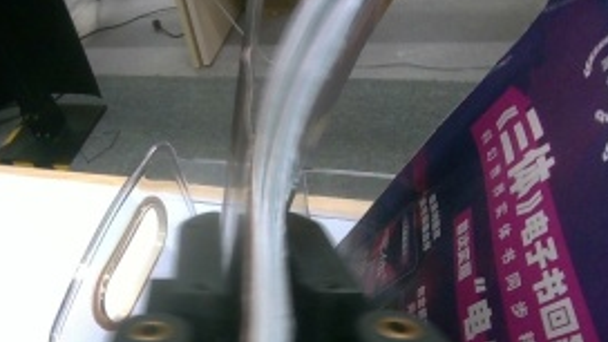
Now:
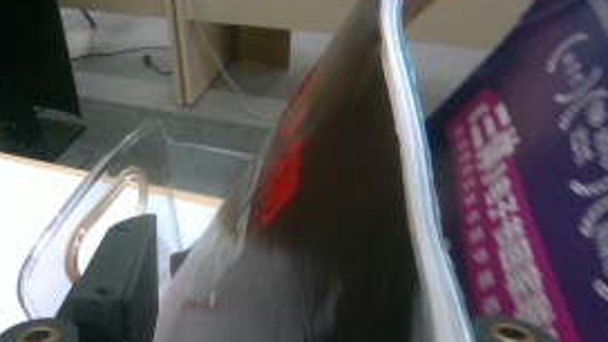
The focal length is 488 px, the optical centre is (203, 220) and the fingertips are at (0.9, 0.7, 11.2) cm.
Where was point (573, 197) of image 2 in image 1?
out of view
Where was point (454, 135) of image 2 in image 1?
[482, 140]
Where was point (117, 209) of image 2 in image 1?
[137, 244]
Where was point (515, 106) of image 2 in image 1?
[548, 116]
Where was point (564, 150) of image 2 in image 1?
out of view
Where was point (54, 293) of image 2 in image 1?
out of view
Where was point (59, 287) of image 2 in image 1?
[91, 334]
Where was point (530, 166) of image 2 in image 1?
[571, 205]
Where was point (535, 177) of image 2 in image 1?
[577, 221]
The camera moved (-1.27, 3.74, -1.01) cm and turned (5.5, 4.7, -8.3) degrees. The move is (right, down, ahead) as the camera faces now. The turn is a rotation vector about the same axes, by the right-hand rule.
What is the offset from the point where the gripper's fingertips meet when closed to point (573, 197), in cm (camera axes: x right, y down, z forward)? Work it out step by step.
Same point in image 1: out of view, so can't triangulate
Depth by eye ≈ 12.3 cm
Right of the camera ≈ 9.5 cm
Down from the camera ≈ -0.6 cm
From the fingertips = (right, down, depth) - fingertips = (9.5, -0.6, 12.3) - (0.9, 0.7, 11.2) = (8.6, -1.3, 1.1) cm
Between the fingers? no
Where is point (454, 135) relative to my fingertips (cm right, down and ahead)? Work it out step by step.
Same point in image 1: (482, 140)
Lens distortion: small
Without the rotation = (482, 140) rotated by (-5.5, -4.7, 8.3) degrees = (434, 226)
Disparity in y = 226 - 135 = 91 px
Pixels from centre = 226 - 220 = 6 px
Depth = (focal length × move down - pixels from centre × move ahead) / disparity = (488 × 3.74 - 6 × (-1.01)) / 91 = (1825.12 - (-6.06)) / 91 = 1831.18 / 91 = 20.1 cm
Right of the camera = (x - centre x) × depth / focal length = (454 - 203) × 20.1 / 488 = 10.3 cm
Down from the camera = (y - centre y) × depth / focal length = (135 - 220) × 20.1 / 488 = -3.5 cm
From the fingertips = (right, down, depth) - fingertips = (10.3, -3.5, 20.1) - (0.9, 0.7, 11.2) = (9.4, -4.2, 8.9) cm
Between the fingers? no
